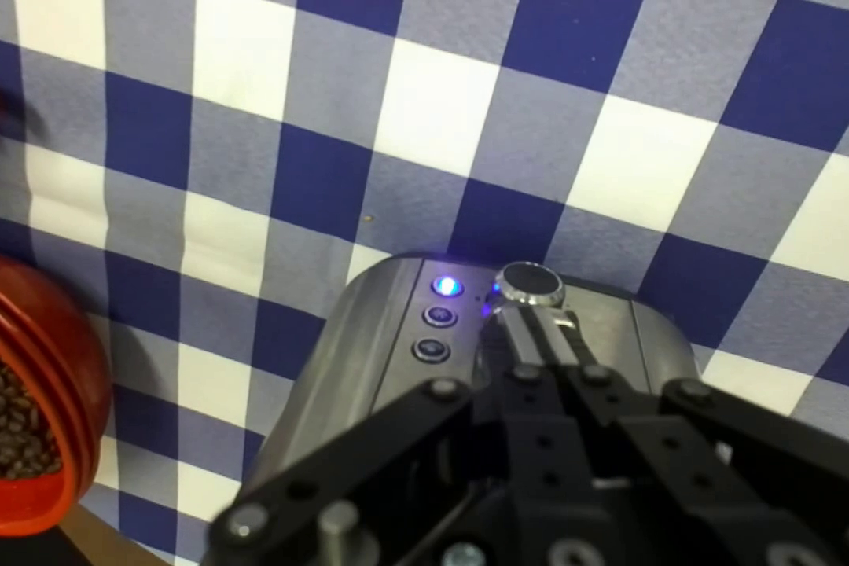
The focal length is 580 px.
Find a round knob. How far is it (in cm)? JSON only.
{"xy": [530, 285], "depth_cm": 19.6}
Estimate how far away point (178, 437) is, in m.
0.335
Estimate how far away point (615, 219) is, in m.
0.231
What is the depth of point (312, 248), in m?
0.264
